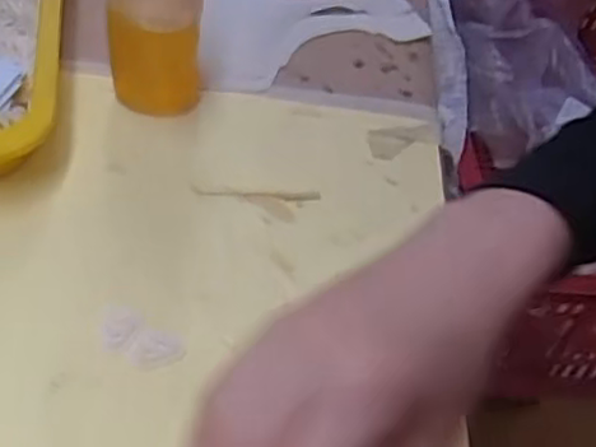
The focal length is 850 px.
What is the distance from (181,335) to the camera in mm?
393

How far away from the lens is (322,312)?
0.300m

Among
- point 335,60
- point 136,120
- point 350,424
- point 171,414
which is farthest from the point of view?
point 335,60

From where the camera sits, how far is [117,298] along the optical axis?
0.397 m

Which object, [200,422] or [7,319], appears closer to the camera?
[200,422]

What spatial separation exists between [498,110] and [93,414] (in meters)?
0.761

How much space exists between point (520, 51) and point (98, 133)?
0.640 metres

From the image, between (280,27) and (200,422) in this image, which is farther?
(280,27)

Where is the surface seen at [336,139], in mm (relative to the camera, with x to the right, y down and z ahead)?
(22, -49, 494)

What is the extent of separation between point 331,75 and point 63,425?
10.80 inches

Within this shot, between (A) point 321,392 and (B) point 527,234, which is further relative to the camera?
(B) point 527,234

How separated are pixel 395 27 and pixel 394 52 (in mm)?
24

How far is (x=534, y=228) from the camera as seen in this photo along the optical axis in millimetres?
334

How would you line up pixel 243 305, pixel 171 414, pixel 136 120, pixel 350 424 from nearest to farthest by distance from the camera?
1. pixel 350 424
2. pixel 171 414
3. pixel 243 305
4. pixel 136 120

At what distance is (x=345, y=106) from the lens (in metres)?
0.514

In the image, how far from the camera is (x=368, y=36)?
0.558m

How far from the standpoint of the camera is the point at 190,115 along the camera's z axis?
1.587ft

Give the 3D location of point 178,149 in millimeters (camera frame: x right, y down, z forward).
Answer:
(-66, -41, 467)

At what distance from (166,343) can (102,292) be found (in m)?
0.040

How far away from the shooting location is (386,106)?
1.706ft

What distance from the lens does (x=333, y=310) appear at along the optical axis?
0.298 metres

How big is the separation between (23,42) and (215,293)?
0.675 ft

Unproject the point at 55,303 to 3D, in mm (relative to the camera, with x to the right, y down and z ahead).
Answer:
(-113, 38, 390)
